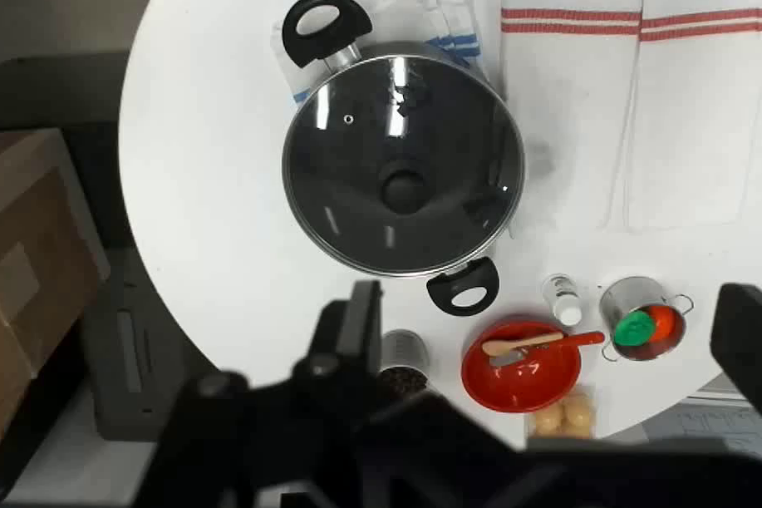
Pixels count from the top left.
### How broad is the lid @ <401, 160>? Roughly is fine.
Around 0.24m

